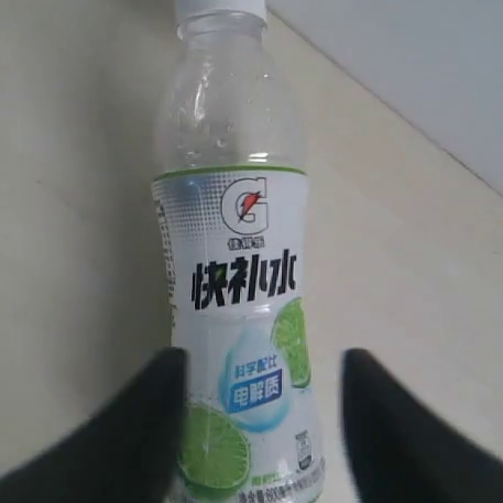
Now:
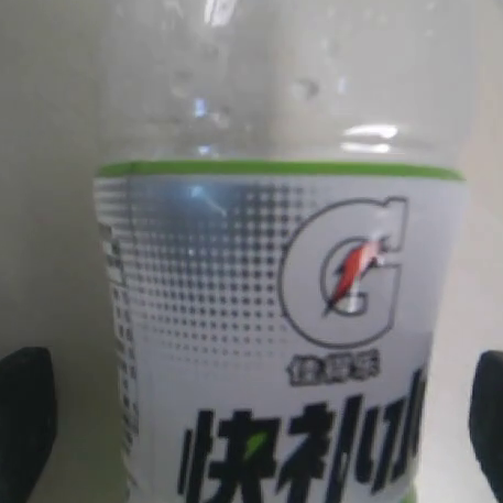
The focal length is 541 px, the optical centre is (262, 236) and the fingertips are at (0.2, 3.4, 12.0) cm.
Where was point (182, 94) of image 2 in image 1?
[181, 147]
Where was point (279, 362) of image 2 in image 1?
[224, 241]
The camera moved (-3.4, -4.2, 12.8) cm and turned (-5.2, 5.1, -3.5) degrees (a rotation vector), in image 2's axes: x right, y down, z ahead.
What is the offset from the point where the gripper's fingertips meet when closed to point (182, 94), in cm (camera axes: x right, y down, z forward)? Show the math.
Same point in image 1: (181, 147)
Lens distortion: too large to triangulate
Depth by eye ≈ 14.1 cm
Right of the camera = (x - centre x) * depth / focal length = (182 - 262) * 14.1 / 541 = -2.1 cm
Down from the camera = (y - centre y) * depth / focal length = (94 - 236) * 14.1 / 541 = -3.7 cm
From the fingertips = (right, down, depth) - fingertips = (-2.1, -3.7, 14.1) - (0.2, 3.4, 12.0) = (-2.3, -7.1, 2.1) cm
Is that point where the fingertips would close? no
